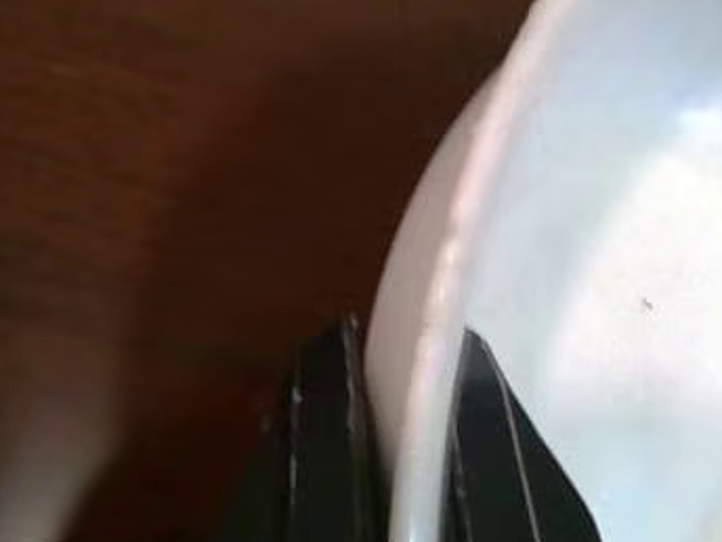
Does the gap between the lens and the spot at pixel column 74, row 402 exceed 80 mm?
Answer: yes
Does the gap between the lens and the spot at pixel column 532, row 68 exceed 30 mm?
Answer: yes
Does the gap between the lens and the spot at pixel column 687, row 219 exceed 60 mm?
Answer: yes
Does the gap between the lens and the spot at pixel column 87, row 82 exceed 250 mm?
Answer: no
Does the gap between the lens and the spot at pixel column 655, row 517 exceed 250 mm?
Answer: no
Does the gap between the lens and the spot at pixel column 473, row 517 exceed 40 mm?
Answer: yes
